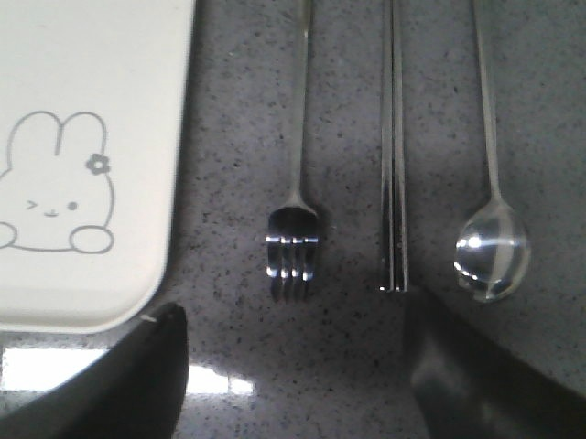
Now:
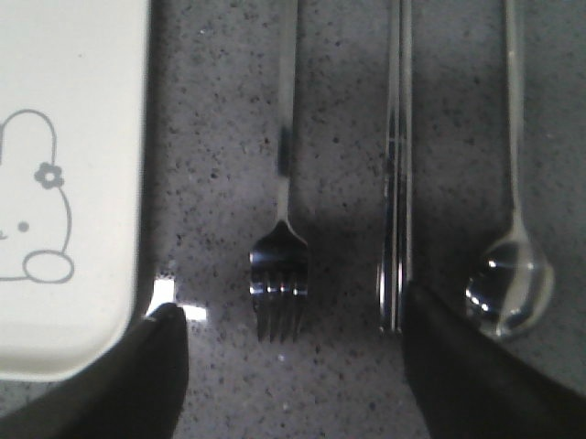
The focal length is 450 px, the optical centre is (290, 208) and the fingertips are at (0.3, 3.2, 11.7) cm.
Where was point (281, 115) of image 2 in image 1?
[293, 116]
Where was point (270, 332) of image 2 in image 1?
[283, 297]
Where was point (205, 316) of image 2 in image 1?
[225, 283]
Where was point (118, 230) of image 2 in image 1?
[154, 208]
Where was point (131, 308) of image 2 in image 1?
[161, 275]
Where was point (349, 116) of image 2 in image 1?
[350, 117]
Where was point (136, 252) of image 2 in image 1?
[169, 227]
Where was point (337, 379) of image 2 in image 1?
[343, 338]
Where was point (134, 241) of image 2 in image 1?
[167, 218]
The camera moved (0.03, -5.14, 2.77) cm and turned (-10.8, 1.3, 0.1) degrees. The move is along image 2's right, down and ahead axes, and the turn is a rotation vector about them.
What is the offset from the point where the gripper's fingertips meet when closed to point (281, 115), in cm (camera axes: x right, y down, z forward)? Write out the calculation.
Same point in image 1: (293, 116)
Lens distortion: small
Without the rotation = (293, 116) rotated by (10.8, -1.3, -0.1) degrees = (282, 23)
Disparity in y = 23 - 115 = -92 px
Pixels from centre = 23 - 208 = -185 px
Depth = (focal length · move down - pixels from centre · move ahead) / disparity = (450 · (-5.14) - (-185) · 2.77) / (-92) = (-2313 - (-512.45)) / (-92) = -1800.55 / (-92) = 19.6 cm
Right of the camera = (x - centre x) · depth / focal length = (281 - 290) · 19.6 / 450 = -0.4 cm
Down from the camera = (y - centre y) · depth / focal length = (115 - 208) · 19.6 / 450 = -4.1 cm
Offset = (right, down, depth) - fingertips = (-0.4, -4.1, 19.6) - (0.3, 3.2, 11.7) = (-0.7, -7.3, 7.9) cm
Between the fingers? no
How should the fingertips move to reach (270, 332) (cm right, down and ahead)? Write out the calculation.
Same point in image 1: (283, 297)
Lens distortion: small
Without the rotation = (283, 297) rotated by (10.8, -1.3, -0.1) degrees = (273, 211)
Disparity in y = 211 - 332 = -121 px
Pixels from centre = 211 - 208 = 3 px
Depth = (focal length · move down - pixels from centre · move ahead) / disparity = (450 · (-5.14) - 3 · 2.77) / (-121) = (-2313 - 8.31) / (-121) = -2321.31 / (-121) = 19.2 cm
Right of the camera = (x - centre x) · depth / focal length = (270 - 290) · 19.2 / 450 = -0.9 cm
Down from the camera = (y - centre y) · depth / focal length = (332 - 208) · 19.2 / 450 = 5.3 cm
Offset = (right, down, depth) - fingertips = (-0.9, 5.3, 19.2) - (0.3, 3.2, 11.7) = (-1.2, 2.1, 7.5) cm
Between the fingers? no
